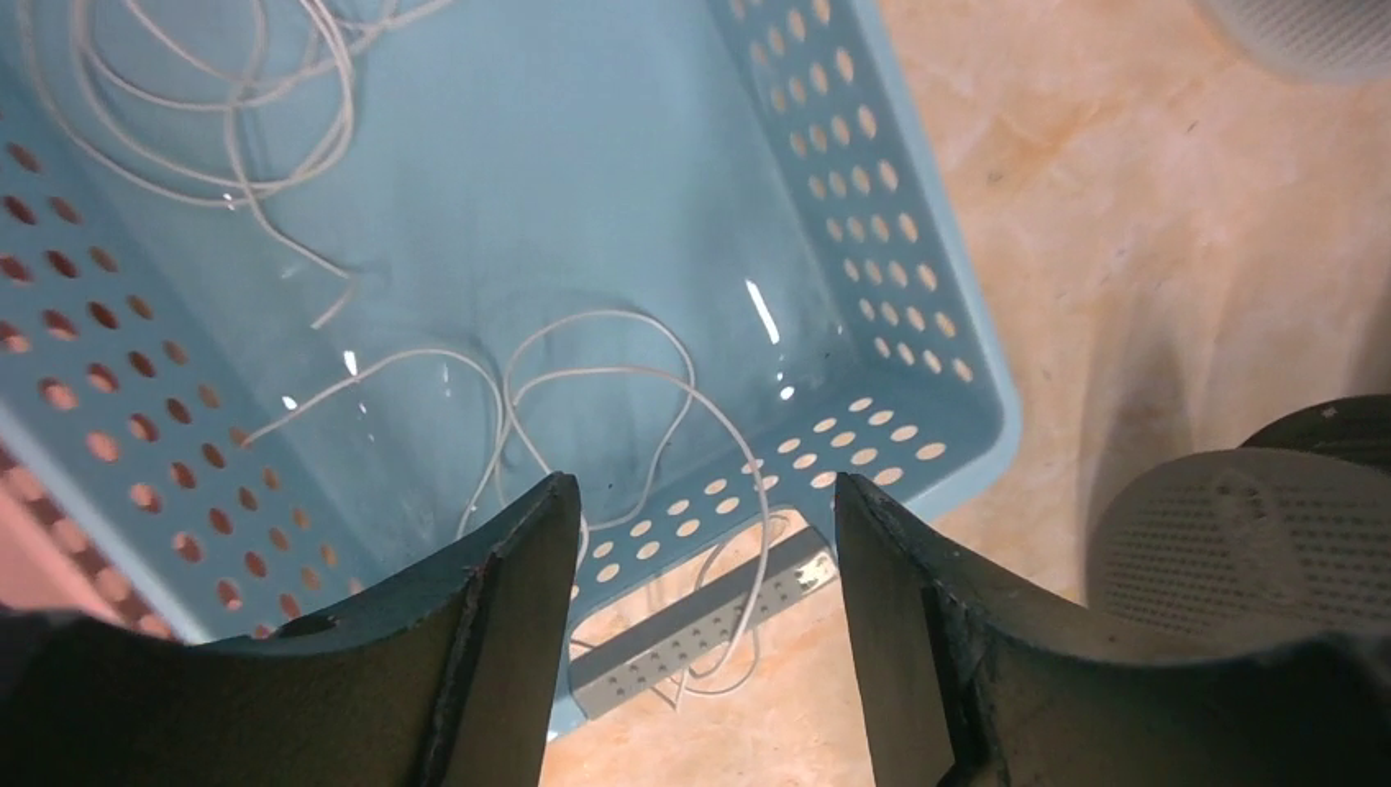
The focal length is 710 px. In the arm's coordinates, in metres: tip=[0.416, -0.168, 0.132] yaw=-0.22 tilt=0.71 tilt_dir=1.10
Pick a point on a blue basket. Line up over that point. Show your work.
Blue basket: pixel (653, 156)
Where the gripper would land: (643, 392)
Offset right in the picture ≈ 0.003 m
Offset up in the picture ≈ 0.081 m
Picture right, in the arm's axes = (cos(yaw), sin(yaw)) = (cos(-0.22), sin(-0.22)) = (0.976, -0.218)
Picture up, in the arm's axes = (-sin(yaw), cos(yaw)) = (0.218, 0.976)
Move = offset right × picture right + offset up × picture up = 0.003 × (0.976, -0.218) + 0.081 × (0.218, 0.976) = (0.021, 0.078) m
New position = tip + move = (0.416, -0.168) + (0.021, 0.078) = (0.437, -0.090) m
Distance to move = √(0.021² + 0.078²) = 0.081 m
Lined up before moving (within 0.02 m)? 0.081 ≥ 0.02, so no
